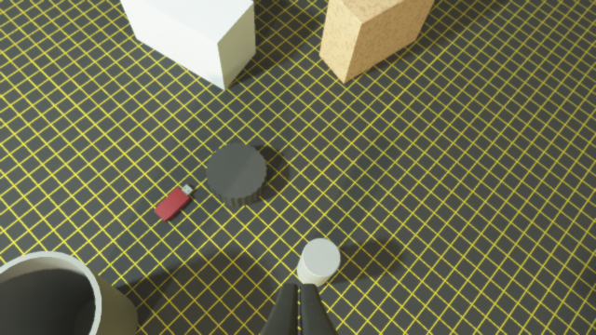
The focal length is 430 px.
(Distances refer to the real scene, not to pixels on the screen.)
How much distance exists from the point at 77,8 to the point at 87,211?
0.215 metres

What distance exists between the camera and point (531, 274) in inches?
14.09

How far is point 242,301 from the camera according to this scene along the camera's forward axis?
13.19 inches

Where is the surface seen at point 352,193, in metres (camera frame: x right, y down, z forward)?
(0.048, 0.022, 0.375)

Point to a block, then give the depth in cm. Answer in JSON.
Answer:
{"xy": [197, 33], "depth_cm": 34.7}

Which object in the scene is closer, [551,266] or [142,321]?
[142,321]

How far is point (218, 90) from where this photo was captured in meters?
0.405

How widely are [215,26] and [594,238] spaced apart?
0.370 meters

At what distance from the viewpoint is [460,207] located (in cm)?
37.7

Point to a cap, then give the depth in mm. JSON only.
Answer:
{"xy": [237, 174], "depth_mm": 351}

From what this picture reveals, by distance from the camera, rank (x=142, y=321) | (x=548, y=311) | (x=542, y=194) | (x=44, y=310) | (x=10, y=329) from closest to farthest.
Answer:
(x=10, y=329), (x=44, y=310), (x=142, y=321), (x=548, y=311), (x=542, y=194)

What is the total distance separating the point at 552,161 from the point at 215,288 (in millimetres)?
324

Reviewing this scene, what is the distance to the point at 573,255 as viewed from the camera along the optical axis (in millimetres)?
367

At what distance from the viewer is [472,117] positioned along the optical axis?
0.412 meters

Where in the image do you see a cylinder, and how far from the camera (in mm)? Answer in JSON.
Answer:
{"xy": [318, 261], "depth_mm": 293}

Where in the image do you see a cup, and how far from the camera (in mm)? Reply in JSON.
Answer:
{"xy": [60, 299], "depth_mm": 292}

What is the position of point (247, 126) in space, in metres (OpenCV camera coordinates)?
(-0.046, -0.038, 0.393)

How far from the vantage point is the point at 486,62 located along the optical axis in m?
0.438

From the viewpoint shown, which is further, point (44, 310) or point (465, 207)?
point (465, 207)

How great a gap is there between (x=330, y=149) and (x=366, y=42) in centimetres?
9.8

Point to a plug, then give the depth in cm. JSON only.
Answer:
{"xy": [173, 203], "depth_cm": 35.5}

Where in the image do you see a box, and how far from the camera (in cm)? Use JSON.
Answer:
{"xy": [369, 32], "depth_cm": 36.0}

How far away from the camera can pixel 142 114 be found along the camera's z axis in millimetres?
391
